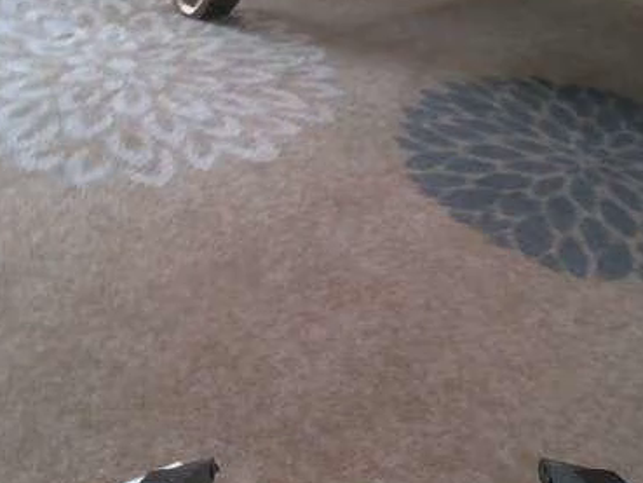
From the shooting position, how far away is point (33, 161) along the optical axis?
570 mm

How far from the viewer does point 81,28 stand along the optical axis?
78.4 centimetres

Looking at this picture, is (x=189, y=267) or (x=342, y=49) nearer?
(x=189, y=267)

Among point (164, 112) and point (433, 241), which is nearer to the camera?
point (433, 241)

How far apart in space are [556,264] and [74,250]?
358 mm

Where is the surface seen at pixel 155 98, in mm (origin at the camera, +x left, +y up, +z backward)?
(158, 135, -675)

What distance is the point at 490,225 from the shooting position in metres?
0.557

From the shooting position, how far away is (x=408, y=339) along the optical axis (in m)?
0.443

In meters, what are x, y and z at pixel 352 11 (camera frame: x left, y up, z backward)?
(-0.041, 0.293, -0.907)

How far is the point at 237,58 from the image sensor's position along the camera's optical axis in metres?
0.762

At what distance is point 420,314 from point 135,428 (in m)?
0.202

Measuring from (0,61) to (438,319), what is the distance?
51.9cm

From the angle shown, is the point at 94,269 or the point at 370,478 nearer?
the point at 370,478

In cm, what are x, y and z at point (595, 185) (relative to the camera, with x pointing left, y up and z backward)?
(-25.0, 5.0, -62.2)

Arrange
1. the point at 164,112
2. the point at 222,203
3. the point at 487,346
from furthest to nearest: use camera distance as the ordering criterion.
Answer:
the point at 164,112
the point at 222,203
the point at 487,346

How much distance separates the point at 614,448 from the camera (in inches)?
15.12

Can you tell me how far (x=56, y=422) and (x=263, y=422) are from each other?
0.371 feet

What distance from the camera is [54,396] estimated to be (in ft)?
1.254

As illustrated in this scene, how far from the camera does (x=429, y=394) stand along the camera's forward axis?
407 millimetres

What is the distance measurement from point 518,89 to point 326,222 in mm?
349

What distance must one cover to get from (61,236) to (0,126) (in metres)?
0.170

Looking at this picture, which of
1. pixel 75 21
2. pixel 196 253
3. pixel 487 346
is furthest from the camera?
pixel 75 21

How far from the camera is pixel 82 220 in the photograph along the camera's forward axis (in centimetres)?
51.5
